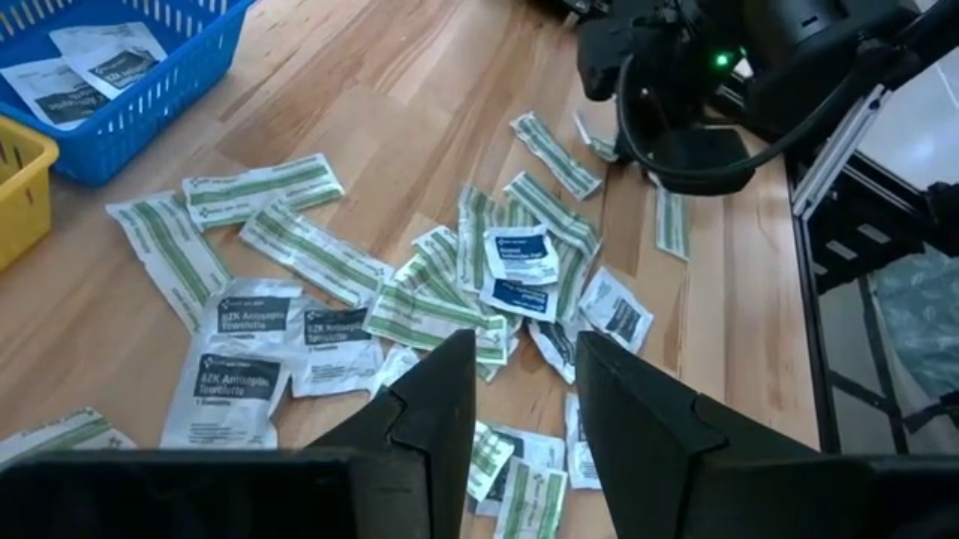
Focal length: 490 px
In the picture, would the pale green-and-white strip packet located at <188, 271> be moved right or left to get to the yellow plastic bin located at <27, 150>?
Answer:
Left.
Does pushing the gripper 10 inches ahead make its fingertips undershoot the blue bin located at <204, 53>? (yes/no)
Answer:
No.
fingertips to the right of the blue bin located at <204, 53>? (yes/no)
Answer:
Yes.
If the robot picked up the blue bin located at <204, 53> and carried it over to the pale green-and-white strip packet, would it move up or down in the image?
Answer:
Down.
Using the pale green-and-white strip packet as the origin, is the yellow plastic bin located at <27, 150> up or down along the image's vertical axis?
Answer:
Up.
